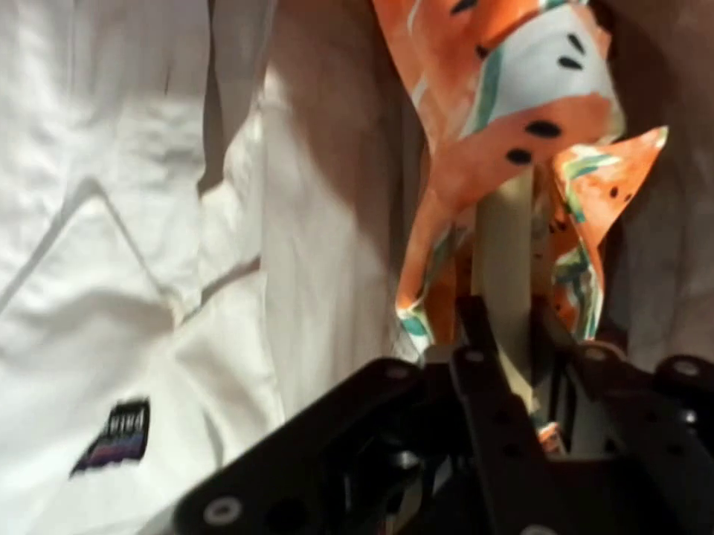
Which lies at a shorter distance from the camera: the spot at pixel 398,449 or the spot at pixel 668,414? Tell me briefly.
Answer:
It's the spot at pixel 668,414.
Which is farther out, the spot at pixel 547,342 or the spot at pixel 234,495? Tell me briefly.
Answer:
I think the spot at pixel 547,342.
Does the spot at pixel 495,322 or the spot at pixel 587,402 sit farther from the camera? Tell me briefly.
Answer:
Farther: the spot at pixel 495,322
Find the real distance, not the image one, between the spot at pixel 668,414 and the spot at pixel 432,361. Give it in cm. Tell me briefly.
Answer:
5.6 cm
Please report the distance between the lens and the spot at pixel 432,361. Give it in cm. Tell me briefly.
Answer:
It's 13.5 cm away.
